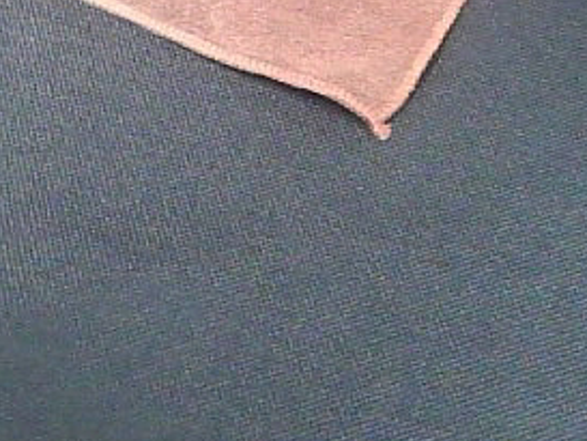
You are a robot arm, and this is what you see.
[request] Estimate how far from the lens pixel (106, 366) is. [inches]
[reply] 13.7 inches
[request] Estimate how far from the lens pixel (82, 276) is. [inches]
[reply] 14.3 inches
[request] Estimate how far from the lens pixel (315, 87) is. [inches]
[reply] 15.3 inches
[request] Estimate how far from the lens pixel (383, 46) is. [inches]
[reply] 15.8 inches
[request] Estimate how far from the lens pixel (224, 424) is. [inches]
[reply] 13.4 inches
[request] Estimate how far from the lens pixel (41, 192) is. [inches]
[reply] 14.8 inches
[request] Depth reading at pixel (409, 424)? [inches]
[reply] 13.3 inches
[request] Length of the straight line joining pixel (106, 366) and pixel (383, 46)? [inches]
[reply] 6.1 inches
